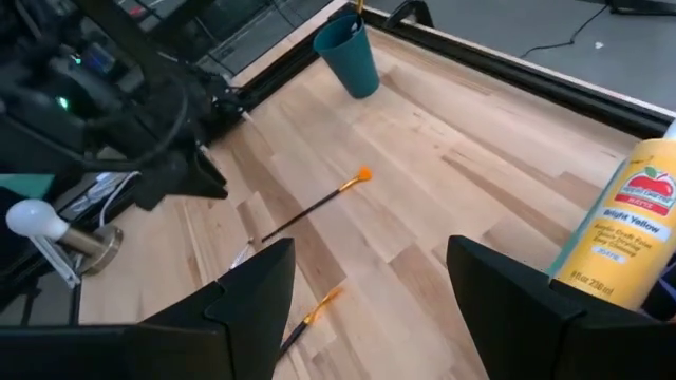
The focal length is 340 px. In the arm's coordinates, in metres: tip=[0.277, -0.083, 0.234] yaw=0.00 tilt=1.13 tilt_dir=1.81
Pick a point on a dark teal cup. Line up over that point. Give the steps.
Dark teal cup: at (351, 45)
Going straight down, the gripper lands: below the picture
Error right in the picture ≈ -0.063 m
Error up in the picture ≈ 0.413 m
Picture right, in the arm's axes = (cos(yaw), sin(yaw)) = (cos(0.00), sin(0.00)) = (1.000, 0.000)
Picture up, in the arm's axes = (-sin(yaw), cos(yaw)) = (0.000, 1.000)
Move = error right × picture right + error up × picture up = -0.063 × (1.000, 0.000) + 0.413 × (0.000, 1.000) = (-0.063, 0.413) m
Goal = tip + move = (0.277, -0.083) + (-0.063, 0.413) = (0.214, 0.330) m
Length of the move = √((-0.063)² + 0.413²) = 0.418 m
Lined up already (within 0.02 m)? 0.418 ≥ 0.02, so no
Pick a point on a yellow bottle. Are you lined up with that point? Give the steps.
Yellow bottle: at (623, 251)
Going straight down, the gripper lands: below the picture
Error right in the picture ≈ 0.108 m
Error up in the picture ≈ 0.056 m
Picture right, in the arm's axes = (cos(yaw), sin(yaw)) = (cos(0.00), sin(0.00)) = (1.000, 0.000)
Picture up, in the arm's axes = (-sin(yaw), cos(yaw)) = (0.000, 1.000)
Move = error right × picture right + error up × picture up = 0.108 × (1.000, 0.000) + 0.056 × (0.000, 1.000) = (0.108, 0.056) m
Goal = tip + move = (0.277, -0.083) + (0.108, 0.056) = (0.385, -0.027) m
Length of the move = √(0.108² + 0.056²) = 0.122 m
Lined up (within 0.02 m)? 0.122 ≥ 0.02, so no
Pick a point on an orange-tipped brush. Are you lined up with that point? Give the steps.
Orange-tipped brush: at (362, 177)
Going straight down, the gripper lands: below the picture
Error right in the picture ≈ -0.099 m
Error up in the picture ≈ 0.259 m
Picture right, in the arm's axes = (cos(yaw), sin(yaw)) = (cos(0.00), sin(0.00)) = (1.000, 0.000)
Picture up, in the arm's axes = (-sin(yaw), cos(yaw)) = (0.000, 1.000)
Move = error right × picture right + error up × picture up = -0.099 × (1.000, 0.000) + 0.259 × (0.000, 1.000) = (-0.099, 0.259) m
Goal = tip + move = (0.277, -0.083) + (-0.099, 0.259) = (0.178, 0.176) m
Length of the move = √((-0.099)² + 0.259²) = 0.277 m
Lined up (within 0.02 m)? 0.277 ≥ 0.02, so no
